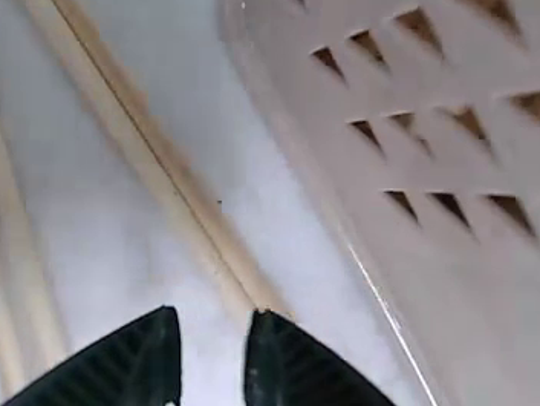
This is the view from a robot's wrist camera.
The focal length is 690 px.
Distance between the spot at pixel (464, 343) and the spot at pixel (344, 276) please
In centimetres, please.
My estimate is 3.4 cm.
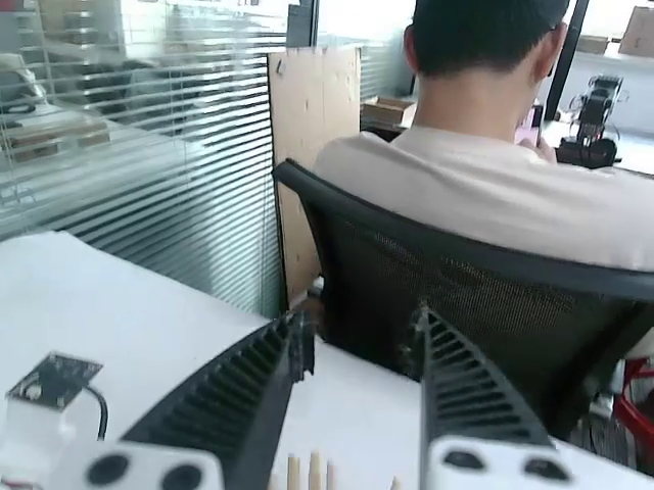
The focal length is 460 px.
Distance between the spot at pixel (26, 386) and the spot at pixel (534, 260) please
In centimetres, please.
My estimate is 41.8 cm.
